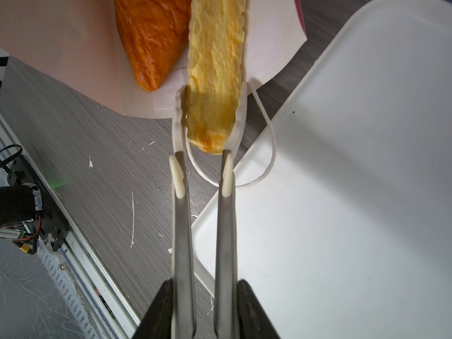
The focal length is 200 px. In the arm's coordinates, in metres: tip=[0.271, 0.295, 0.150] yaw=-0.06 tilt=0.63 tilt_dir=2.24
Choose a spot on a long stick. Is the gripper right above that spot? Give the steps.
Long stick: at (215, 76)
Going straight down, the gripper lands at: (257, 226)
Gap right in the image ≈ -0.028 m
Gap up in the image ≈ 0.137 m
Image right, in the arm's axes = (cos(yaw), sin(yaw)) = (cos(-0.06), sin(-0.06)) = (0.998, -0.060)
Image up, in the arm's axes = (-sin(yaw), cos(yaw)) = (0.060, 0.998)
Move = gap right × image right + gap up × image up = -0.028 × (0.998, -0.060) + 0.137 × (0.060, 0.998) = (-0.020, 0.138) m
New position = tip + move = (0.271, 0.295) + (-0.020, 0.138) = (0.251, 0.433) m
Length of the move = √((-0.020)² + 0.138²) = 0.139 m
Lined up (within 0.02 m)? 0.139 ≥ 0.02, so no
